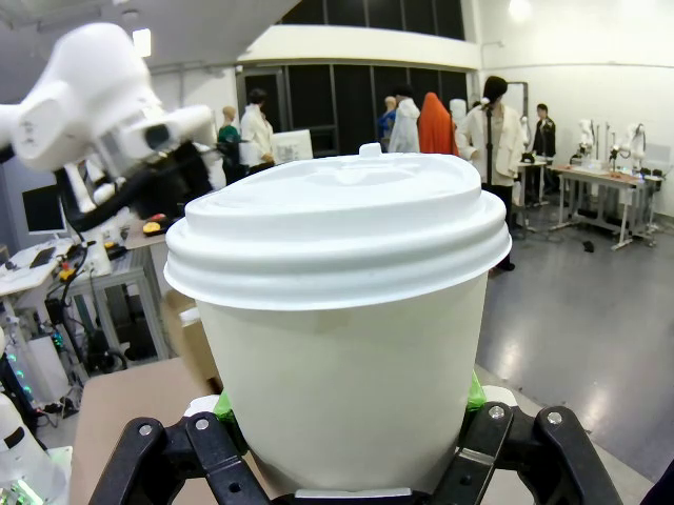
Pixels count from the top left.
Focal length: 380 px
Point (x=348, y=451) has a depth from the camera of 0.08 m.
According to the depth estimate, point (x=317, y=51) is 5.72 m from the camera.
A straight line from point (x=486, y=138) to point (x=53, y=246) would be 3.35 m long.
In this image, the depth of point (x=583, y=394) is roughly 1.73 m.
